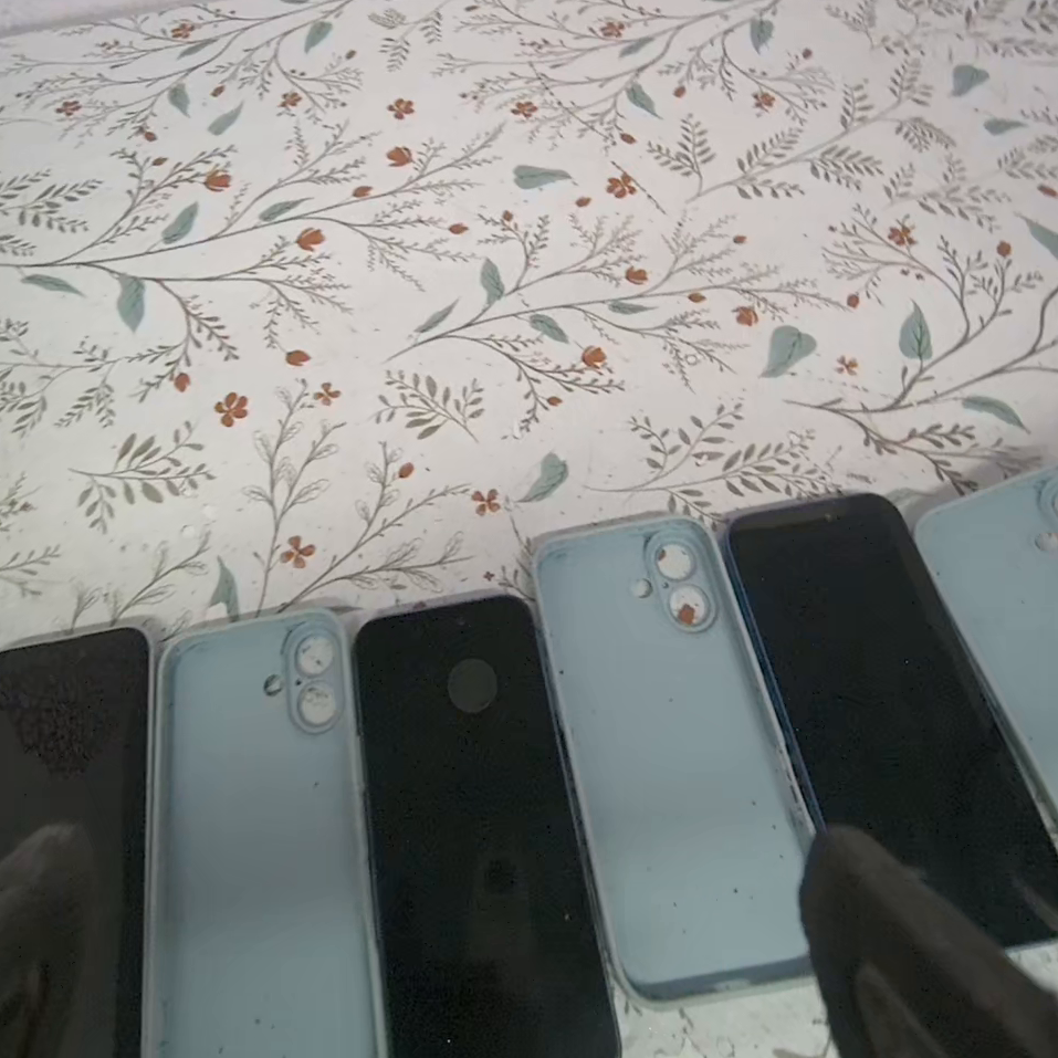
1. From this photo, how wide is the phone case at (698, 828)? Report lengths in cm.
7.8 centimeters
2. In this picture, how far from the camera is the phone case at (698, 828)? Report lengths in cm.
26.0 centimeters
